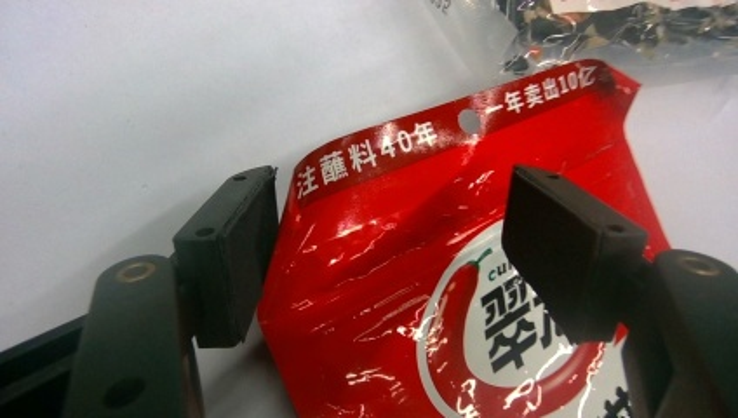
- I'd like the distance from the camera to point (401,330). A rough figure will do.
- About 11 cm.
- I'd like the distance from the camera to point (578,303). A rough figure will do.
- About 8 cm.
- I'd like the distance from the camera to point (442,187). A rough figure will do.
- About 11 cm.
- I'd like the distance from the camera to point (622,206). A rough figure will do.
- About 15 cm.
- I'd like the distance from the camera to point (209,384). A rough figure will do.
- About 10 cm.
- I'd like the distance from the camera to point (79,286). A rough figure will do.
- About 9 cm.
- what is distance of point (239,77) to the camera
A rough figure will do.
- The camera is 12 cm from point (239,77).
